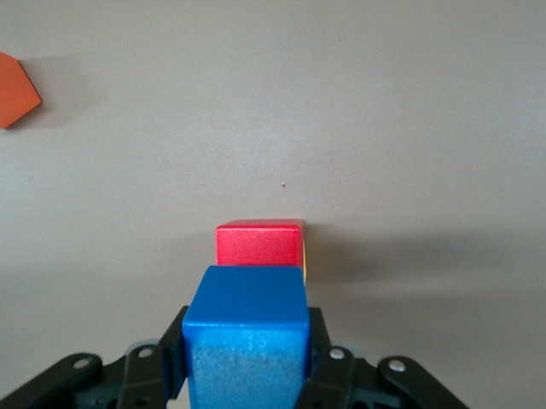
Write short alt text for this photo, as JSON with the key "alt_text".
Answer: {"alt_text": "A black robot gripper around a blue block, with a red block just beyond it and part of an orange block at the left edge of a plain grey surface."}
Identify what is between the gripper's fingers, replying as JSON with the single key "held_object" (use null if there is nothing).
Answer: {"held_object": "blue block"}
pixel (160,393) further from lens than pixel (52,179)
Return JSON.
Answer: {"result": false}
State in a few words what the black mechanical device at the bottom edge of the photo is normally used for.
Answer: Gripping and moving objects
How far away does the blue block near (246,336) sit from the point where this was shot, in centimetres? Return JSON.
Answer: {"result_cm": 11.6}
